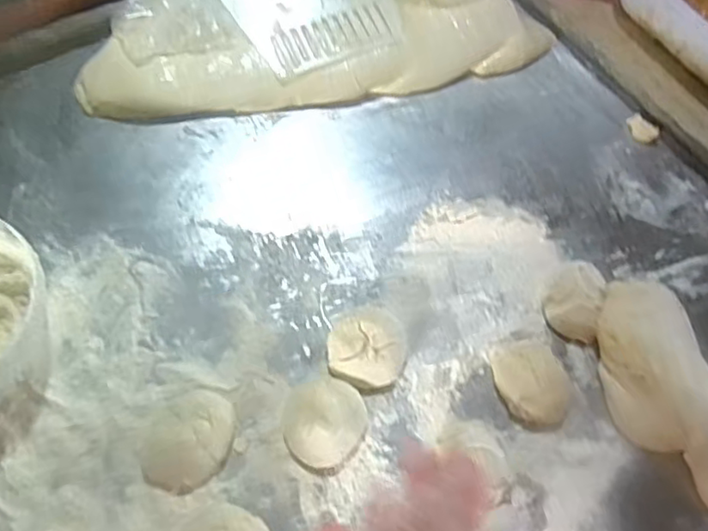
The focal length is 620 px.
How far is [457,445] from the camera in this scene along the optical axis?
50.1 centimetres

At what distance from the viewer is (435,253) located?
579 mm

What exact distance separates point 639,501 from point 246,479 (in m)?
0.302

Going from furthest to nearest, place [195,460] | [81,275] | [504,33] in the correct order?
[504,33], [81,275], [195,460]

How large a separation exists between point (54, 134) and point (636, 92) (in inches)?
24.01

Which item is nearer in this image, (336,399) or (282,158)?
(336,399)

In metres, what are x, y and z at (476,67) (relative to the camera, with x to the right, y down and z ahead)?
(0.136, -0.221, 0.679)

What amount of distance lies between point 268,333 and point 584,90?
0.434 metres

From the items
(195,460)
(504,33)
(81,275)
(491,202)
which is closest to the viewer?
(195,460)

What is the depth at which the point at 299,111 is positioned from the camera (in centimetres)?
64.2

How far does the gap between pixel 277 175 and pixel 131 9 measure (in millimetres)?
234

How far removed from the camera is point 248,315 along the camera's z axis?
21.23 inches

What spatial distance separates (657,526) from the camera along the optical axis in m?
0.492

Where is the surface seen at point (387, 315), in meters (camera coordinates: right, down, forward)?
(0.029, 0.042, 0.542)

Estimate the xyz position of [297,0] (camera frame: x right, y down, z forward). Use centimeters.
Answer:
(-6.0, -28.0, 63.4)

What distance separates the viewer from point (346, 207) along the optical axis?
23.46 inches

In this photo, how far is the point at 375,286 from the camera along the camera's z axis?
1.841 feet

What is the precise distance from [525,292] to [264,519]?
29.0 centimetres

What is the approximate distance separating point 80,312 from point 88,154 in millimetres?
170

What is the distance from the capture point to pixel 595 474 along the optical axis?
50.5 centimetres

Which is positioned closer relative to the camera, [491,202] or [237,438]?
[237,438]

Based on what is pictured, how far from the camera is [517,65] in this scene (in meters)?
0.683

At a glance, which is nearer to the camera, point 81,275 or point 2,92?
point 81,275
